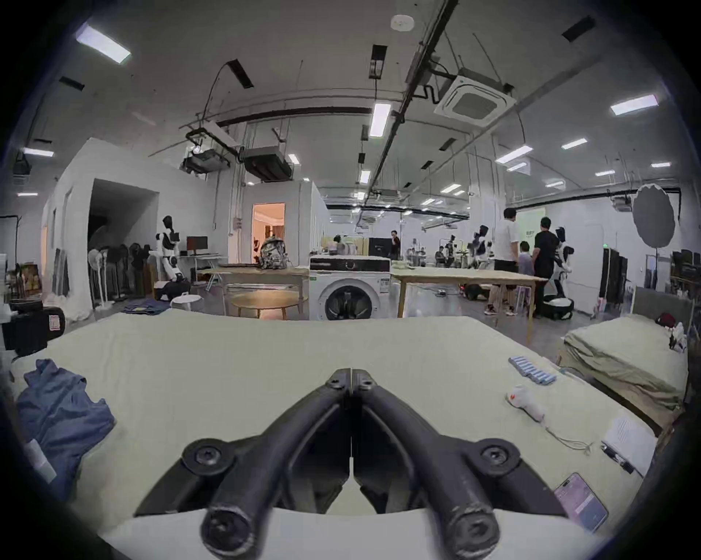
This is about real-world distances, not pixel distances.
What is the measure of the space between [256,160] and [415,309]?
529.2cm

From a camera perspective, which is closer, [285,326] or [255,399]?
[255,399]

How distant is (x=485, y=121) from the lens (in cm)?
233.9

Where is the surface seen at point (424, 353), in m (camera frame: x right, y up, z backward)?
(0.257, -0.255, -0.663)

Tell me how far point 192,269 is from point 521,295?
7.628 m

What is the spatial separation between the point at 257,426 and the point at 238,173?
23.478 feet

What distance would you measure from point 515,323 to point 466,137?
6721mm

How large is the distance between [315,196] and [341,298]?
20.390ft

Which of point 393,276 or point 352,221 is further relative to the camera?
point 352,221

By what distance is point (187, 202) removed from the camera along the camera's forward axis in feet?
14.040

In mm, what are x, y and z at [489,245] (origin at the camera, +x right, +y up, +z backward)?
(2796, 688, -3553)

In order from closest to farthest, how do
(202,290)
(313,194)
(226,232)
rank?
1. (202,290)
2. (226,232)
3. (313,194)

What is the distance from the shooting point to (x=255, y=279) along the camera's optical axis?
155.4 centimetres

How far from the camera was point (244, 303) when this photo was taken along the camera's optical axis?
1666 mm

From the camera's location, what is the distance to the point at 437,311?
10.664 feet

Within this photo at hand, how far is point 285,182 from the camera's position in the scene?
6.033 m

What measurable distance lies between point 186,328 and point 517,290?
4.471 meters

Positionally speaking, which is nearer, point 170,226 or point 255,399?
point 255,399

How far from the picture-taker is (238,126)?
15.113ft

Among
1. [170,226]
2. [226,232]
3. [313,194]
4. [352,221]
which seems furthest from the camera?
[352,221]

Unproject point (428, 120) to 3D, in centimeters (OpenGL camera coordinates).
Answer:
(247.2, 501.8, -497.6)

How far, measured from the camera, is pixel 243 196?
5967mm

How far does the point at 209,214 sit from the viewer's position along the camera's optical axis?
5258 mm
